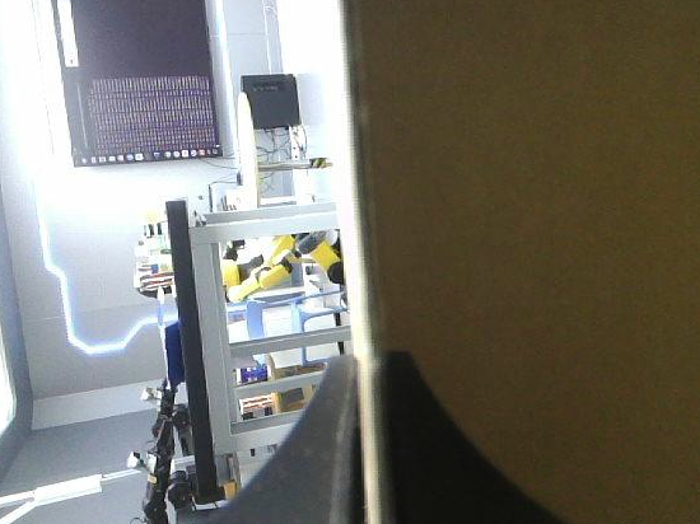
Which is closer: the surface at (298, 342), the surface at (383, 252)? surface at (383, 252)
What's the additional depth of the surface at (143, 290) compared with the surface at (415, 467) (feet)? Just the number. 8.4
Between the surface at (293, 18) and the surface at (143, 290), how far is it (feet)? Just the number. 9.0
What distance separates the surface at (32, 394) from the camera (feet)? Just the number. 16.2
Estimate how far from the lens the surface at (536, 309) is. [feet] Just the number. 0.4
